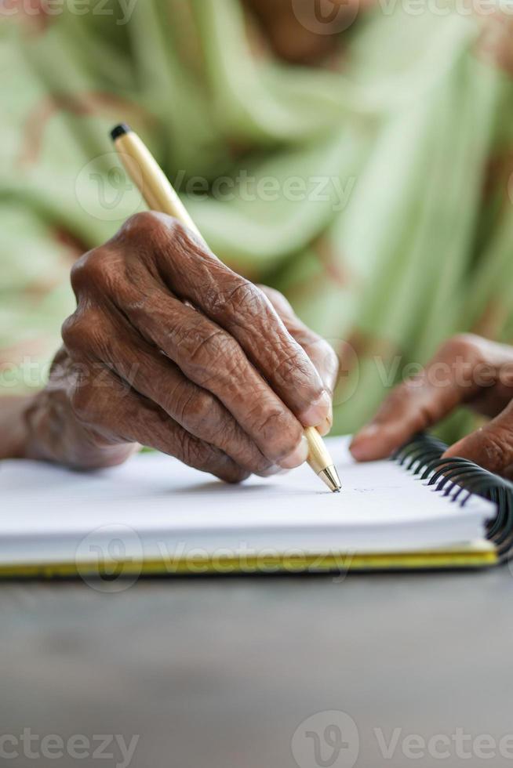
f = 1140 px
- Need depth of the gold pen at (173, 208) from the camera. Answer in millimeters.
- Somewhere near 342 millimeters.
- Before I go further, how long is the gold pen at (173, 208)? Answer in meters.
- About 0.127 meters, I think.
